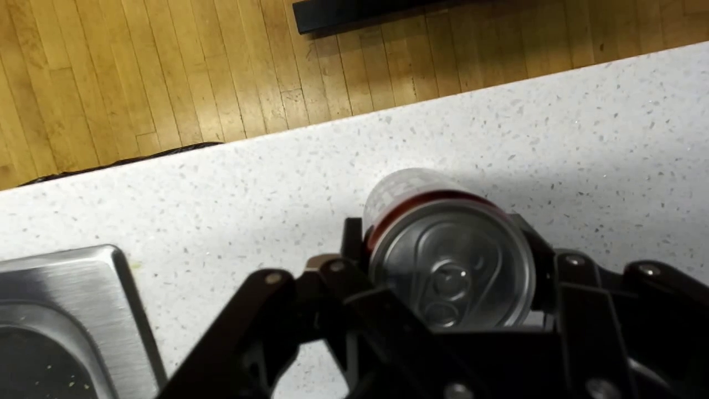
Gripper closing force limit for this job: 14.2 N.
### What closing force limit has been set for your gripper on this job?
14.2 N

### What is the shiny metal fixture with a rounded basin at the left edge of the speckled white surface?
A stainless steel sink

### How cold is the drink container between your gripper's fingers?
I can't tell its temperature from a photo.

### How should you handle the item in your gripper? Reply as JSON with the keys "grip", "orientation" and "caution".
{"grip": "gentle but secure, around the sides", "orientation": "keep upright", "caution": "avoid squeezing hard enough to dent the thin metal"}

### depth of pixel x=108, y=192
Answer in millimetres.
The camera is separated from pixel x=108, y=192 by 235 millimetres.

